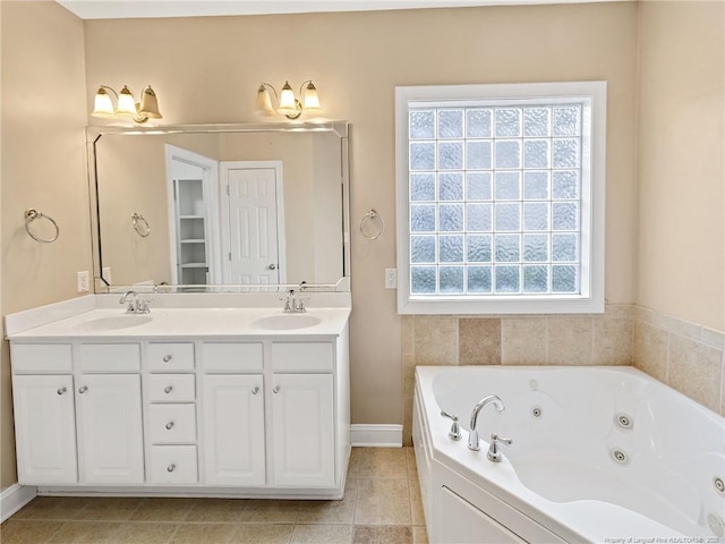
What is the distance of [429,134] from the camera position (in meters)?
2.72

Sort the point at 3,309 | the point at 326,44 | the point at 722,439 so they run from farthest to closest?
the point at 326,44
the point at 3,309
the point at 722,439

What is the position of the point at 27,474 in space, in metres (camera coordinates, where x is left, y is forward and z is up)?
(1.64, 2.12, -0.99)

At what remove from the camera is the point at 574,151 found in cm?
268

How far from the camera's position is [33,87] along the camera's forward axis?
225cm

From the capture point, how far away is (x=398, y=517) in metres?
2.06

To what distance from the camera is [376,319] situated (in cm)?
268

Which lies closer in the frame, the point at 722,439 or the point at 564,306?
the point at 722,439

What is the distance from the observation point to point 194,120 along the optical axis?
2.66 metres

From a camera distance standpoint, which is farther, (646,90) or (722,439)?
(646,90)

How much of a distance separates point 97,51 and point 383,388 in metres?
2.72

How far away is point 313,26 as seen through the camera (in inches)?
102

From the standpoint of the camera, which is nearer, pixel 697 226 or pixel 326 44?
pixel 697 226

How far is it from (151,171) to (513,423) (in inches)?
104

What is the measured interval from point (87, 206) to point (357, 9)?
2027mm

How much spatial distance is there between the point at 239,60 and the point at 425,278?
176 cm

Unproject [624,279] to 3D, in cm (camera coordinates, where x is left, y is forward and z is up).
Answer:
(-158, 260, -4)

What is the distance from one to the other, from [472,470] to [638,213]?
1925 millimetres

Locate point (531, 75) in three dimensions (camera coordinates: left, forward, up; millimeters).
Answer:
(-998, 2543, 1158)

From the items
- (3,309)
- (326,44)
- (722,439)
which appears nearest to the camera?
(722,439)

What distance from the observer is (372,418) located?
273cm

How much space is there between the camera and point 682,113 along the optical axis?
213 centimetres

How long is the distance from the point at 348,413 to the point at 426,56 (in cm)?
218
